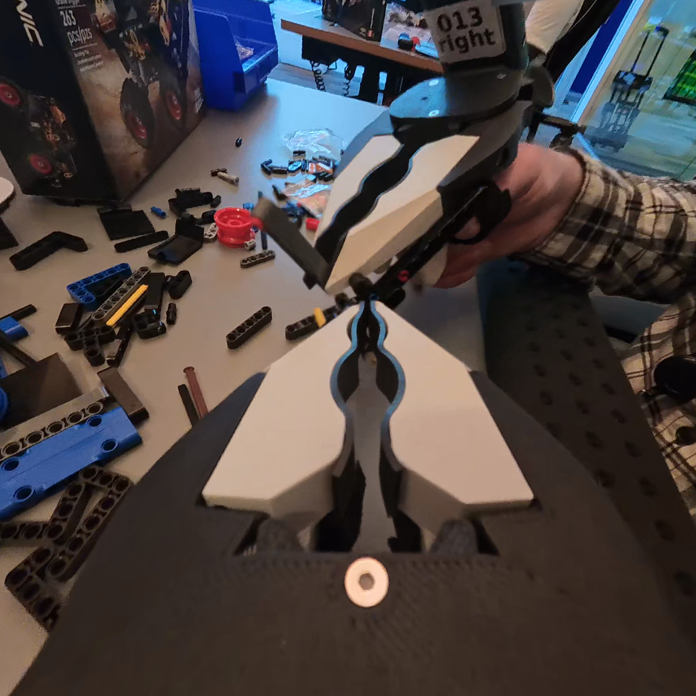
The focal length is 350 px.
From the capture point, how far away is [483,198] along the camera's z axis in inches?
6.40

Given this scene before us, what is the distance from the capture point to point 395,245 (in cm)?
15.0

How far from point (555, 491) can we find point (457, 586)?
2.9 centimetres

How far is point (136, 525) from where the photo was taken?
0.063 meters

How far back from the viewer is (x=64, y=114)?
0.254 metres

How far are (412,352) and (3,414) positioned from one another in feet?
0.657

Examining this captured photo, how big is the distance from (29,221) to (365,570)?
36.1cm

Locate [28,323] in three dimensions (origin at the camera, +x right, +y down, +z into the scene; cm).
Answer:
(-18.9, -1.5, 22.1)

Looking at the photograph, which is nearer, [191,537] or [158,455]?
[191,537]

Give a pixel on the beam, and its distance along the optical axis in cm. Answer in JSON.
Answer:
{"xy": [289, 241], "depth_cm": 13.1}

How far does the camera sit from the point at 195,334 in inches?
9.09

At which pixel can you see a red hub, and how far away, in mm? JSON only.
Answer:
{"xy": [233, 226], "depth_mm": 280}

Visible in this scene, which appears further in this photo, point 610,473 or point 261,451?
point 610,473

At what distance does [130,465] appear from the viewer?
17.5 centimetres

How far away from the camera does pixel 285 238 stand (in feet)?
0.422

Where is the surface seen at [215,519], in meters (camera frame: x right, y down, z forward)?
(-0.023, 0.030, 0.063)

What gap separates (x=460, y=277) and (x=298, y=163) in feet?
0.905

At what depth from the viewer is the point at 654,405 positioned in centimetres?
23.8
